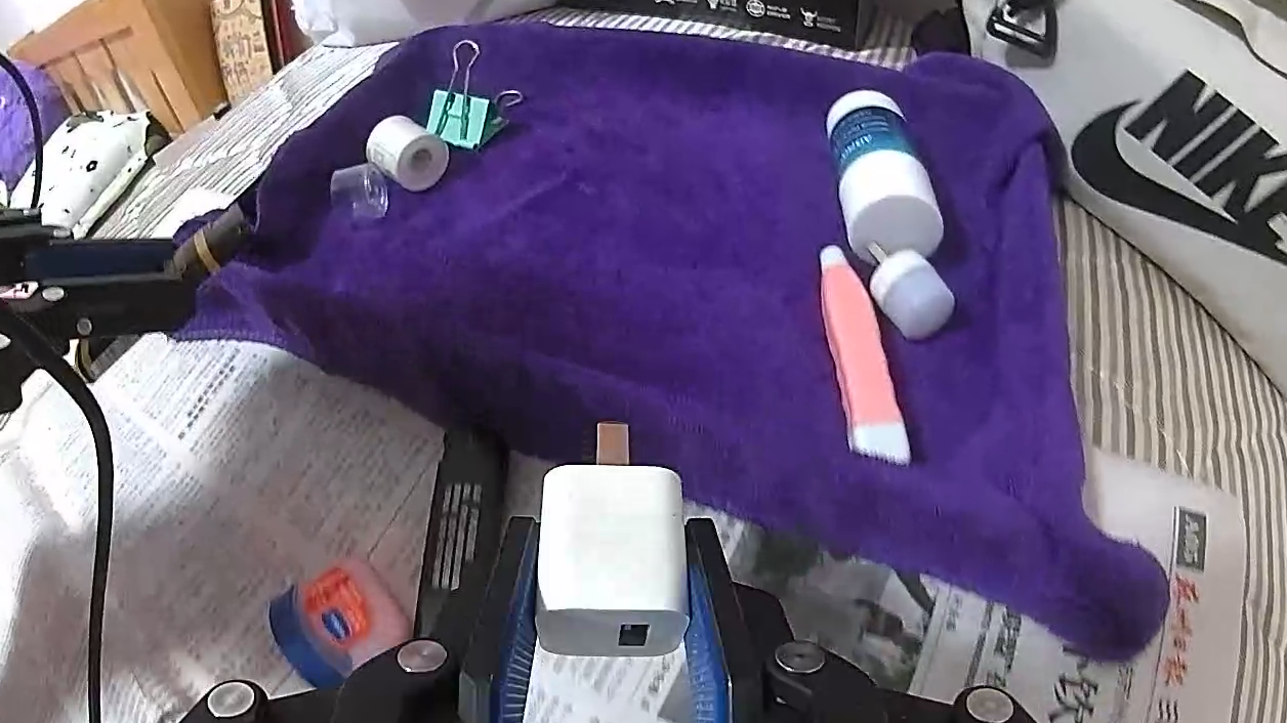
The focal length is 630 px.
Operator: To keep a tool well away from the white charger @ (612, 578), on which side of the white bottle @ (891, 213) should it wait, left or right in the image?
Robot: right
Operator: Which would a tape measure from the camera show a bigger reading for, the white charger @ (612, 578) or the white bottle @ (891, 213)?
Robot: the white bottle
Operator: Rotating the picture 90 degrees counterclockwise, which would sit farther right, the white charger @ (612, 578) or the small white cap @ (908, 287)?
Robot: the white charger
Operator: Turned upside down by a half turn, would the image show the white bottle @ (891, 213) in its right half?
Robot: no
Operator: Suppose the picture is drawn on a screen starting at its top row. Which shows up first, the white charger @ (612, 578) or the small white cap @ (908, 287)?
Robot: the small white cap
Operator: If the small white cap @ (908, 287) is dragged toward the white charger @ (612, 578), which side of the small white cap @ (908, 287) leads, left or right?
Robot: left
